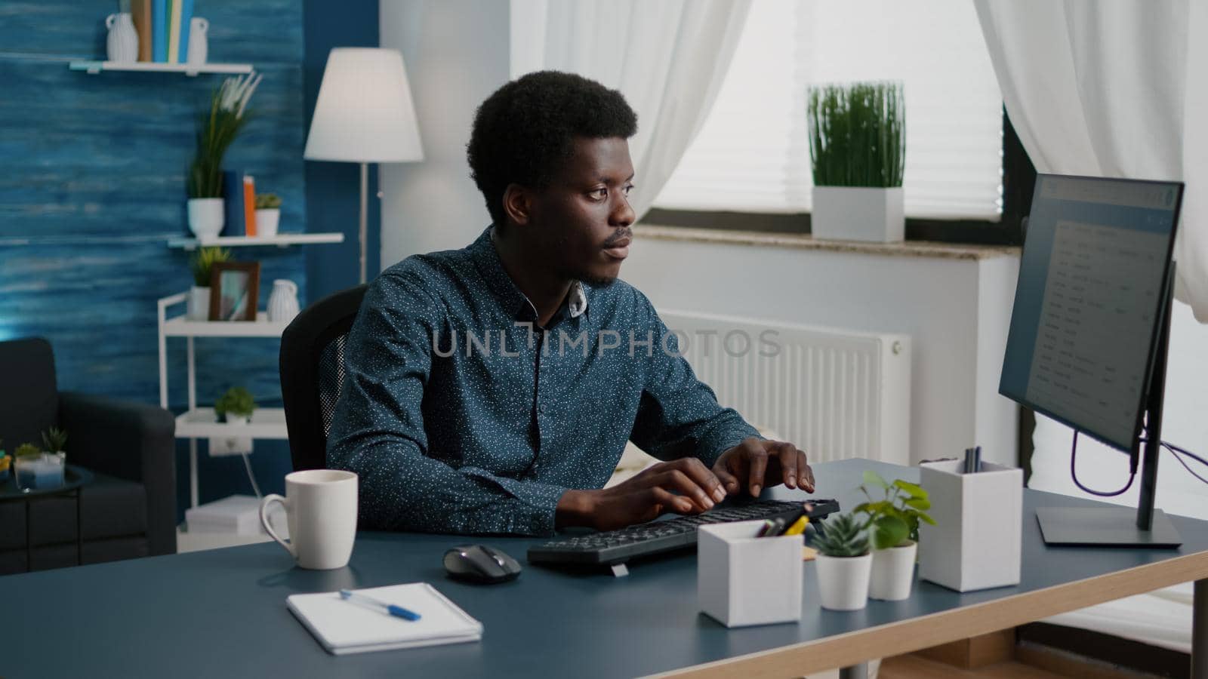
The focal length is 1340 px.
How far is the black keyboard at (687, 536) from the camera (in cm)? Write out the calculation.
Edge pixels: (531, 563), (837, 501)
Actual size ≈ 34.3 cm
Size in pixels = √((837 − 531)² + (563 − 501)²) = 312 px
Distance = focal length × actual size / size in pixels = 1340 × 34.3 / 312 = 147.3 cm
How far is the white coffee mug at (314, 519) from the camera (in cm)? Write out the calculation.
Edge pixels: (313, 469), (313, 570)
Actual size ≈ 10.8 cm
Size in pixels = 570 − 469 = 101 px
Distance = focal length × actual size / size in pixels = 1340 × 10.8 / 101 = 143.3 cm
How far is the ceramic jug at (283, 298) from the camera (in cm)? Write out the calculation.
Edge pixels: (285, 279), (285, 324)
Actual size ≈ 14.3 cm
Size in pixels = 324 − 279 = 45 px
Distance = focal length × actual size / size in pixels = 1340 × 14.3 / 45 = 425.8 cm
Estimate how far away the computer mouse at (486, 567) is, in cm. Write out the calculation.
Edge pixels: (442, 559), (521, 569)
Actual size ≈ 8.3 cm
Size in pixels = √((521 − 442)² + (569 − 559)²) = 80 px
Distance = focal length × actual size / size in pixels = 1340 × 8.3 / 80 = 139.0 cm
